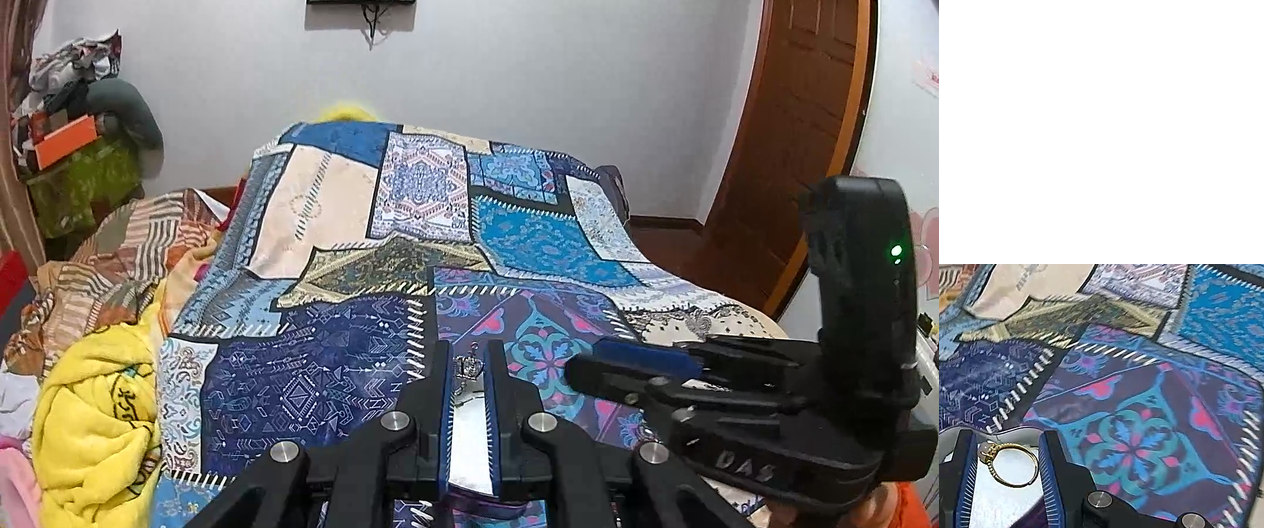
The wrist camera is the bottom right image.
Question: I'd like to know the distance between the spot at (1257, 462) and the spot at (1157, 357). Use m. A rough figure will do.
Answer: 0.13 meters.

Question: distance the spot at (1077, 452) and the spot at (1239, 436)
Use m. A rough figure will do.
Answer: 0.13 meters.

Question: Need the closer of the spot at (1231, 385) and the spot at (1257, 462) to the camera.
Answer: The spot at (1257, 462).

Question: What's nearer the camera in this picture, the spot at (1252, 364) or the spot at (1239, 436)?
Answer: The spot at (1239, 436).

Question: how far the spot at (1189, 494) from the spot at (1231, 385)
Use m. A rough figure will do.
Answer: 0.11 meters.

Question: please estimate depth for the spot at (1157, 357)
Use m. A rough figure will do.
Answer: 0.29 meters.

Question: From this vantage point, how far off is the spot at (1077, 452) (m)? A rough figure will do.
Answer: 0.24 meters.

